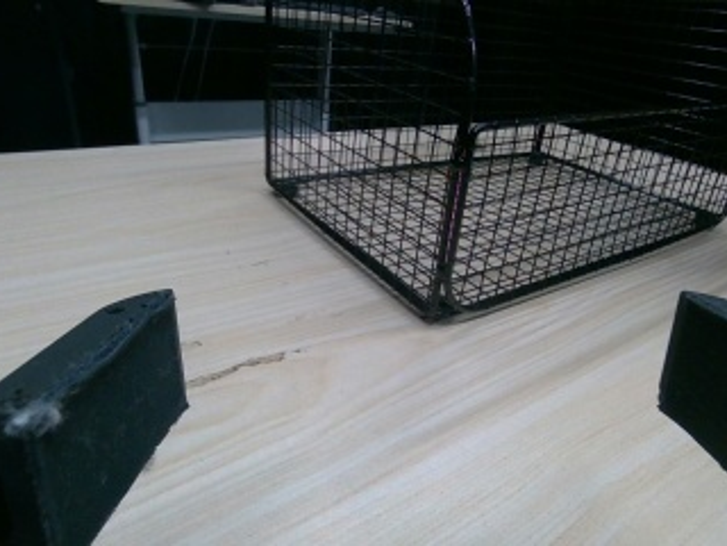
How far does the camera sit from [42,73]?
177.2 centimetres

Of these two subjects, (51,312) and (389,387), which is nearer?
(389,387)

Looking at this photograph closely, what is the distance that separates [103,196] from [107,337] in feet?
1.031

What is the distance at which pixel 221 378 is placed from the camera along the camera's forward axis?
198 millimetres

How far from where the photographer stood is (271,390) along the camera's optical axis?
19.4 centimetres

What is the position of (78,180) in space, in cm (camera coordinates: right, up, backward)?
(-21.1, 6.8, -36.6)

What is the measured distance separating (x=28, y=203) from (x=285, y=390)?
246 millimetres

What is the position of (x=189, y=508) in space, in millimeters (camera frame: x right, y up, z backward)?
(-52, -70, -147)

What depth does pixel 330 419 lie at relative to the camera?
0.183 meters

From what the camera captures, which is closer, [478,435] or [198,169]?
[478,435]

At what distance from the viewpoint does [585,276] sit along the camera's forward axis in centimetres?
30.4

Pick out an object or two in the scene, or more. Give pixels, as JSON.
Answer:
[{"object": "basket", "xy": [487, 171]}]

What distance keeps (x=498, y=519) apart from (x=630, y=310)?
0.169m

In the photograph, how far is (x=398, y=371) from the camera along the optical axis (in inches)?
8.26

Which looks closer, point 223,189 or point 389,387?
point 389,387

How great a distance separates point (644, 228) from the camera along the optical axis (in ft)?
1.258

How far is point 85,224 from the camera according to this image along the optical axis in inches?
12.07

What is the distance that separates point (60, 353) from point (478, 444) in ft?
0.479
